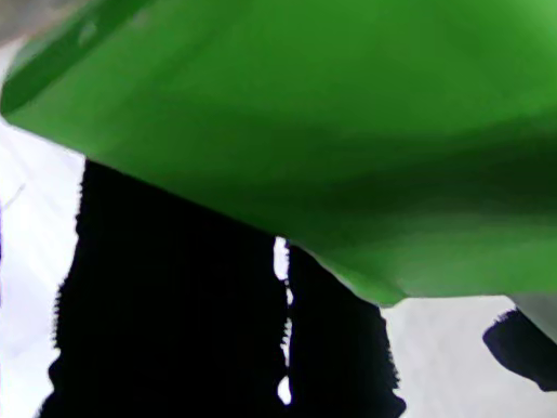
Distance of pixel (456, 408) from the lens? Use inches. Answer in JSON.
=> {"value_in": 27.3}
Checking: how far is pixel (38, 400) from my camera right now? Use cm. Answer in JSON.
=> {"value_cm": 45.1}
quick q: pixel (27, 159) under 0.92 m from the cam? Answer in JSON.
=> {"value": true}
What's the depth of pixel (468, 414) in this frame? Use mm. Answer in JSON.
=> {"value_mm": 706}
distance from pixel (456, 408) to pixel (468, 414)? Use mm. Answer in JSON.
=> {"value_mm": 22}
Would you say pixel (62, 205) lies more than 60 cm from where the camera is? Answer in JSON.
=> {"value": false}
